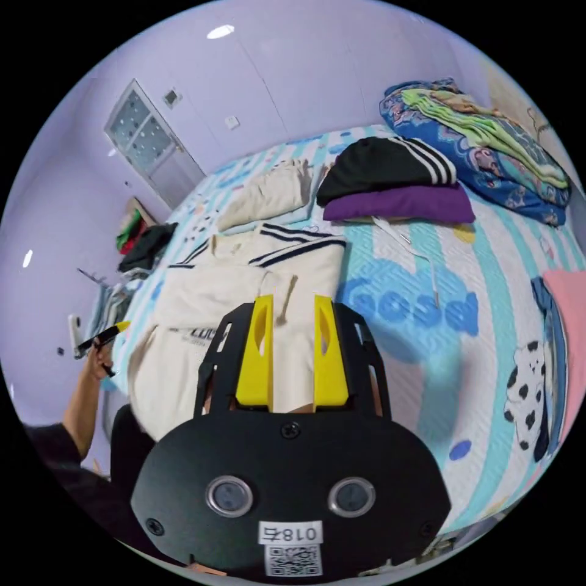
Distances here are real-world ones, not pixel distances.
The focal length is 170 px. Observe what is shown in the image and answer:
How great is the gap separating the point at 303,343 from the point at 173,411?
0.992 ft

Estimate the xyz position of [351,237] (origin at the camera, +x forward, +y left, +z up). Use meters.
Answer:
(0.313, -0.110, 0.119)

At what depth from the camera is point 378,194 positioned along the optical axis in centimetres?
27.1

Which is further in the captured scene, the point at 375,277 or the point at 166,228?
the point at 166,228

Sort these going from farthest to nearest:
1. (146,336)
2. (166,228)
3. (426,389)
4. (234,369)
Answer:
(166,228) → (146,336) → (426,389) → (234,369)

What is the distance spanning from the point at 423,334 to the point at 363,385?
198 millimetres

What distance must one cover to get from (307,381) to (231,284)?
251mm

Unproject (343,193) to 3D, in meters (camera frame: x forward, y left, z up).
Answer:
(0.304, -0.100, 0.215)

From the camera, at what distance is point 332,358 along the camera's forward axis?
0.075m

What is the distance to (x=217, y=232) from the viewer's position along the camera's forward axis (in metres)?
0.527

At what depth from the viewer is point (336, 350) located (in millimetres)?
79

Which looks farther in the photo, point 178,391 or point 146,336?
point 146,336

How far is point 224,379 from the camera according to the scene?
2.56 inches

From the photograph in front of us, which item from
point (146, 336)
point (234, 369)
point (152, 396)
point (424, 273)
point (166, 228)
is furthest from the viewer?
point (166, 228)

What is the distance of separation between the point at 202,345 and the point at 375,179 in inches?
18.63

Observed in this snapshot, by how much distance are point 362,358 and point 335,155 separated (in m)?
0.768

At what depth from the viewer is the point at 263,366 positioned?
71mm

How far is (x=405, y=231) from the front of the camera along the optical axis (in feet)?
0.898

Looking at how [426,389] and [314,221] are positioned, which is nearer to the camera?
[426,389]

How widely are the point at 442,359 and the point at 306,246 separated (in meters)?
0.284

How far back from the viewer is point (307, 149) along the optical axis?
2.242ft

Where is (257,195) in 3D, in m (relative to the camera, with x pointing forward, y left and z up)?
(0.442, 0.107, 0.302)

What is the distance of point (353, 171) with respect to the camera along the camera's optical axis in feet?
0.982
